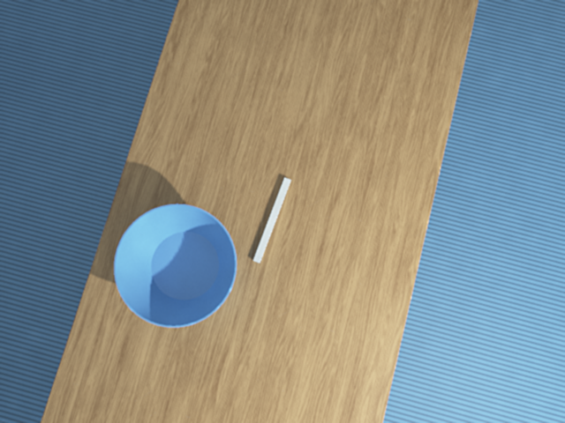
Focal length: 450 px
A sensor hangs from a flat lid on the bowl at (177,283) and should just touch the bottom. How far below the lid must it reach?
7.6 cm
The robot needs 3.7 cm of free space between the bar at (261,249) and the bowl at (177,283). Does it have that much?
Yes
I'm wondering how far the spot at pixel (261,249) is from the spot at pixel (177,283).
17.1 cm
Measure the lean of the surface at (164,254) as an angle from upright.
90 degrees
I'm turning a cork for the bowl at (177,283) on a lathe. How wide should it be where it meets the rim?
20.7 cm
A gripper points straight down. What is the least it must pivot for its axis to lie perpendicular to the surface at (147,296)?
61 degrees
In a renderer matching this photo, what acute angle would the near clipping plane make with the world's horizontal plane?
8 degrees
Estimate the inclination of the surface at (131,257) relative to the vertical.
28 degrees
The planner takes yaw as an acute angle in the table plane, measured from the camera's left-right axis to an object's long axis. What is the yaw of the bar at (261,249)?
70 degrees
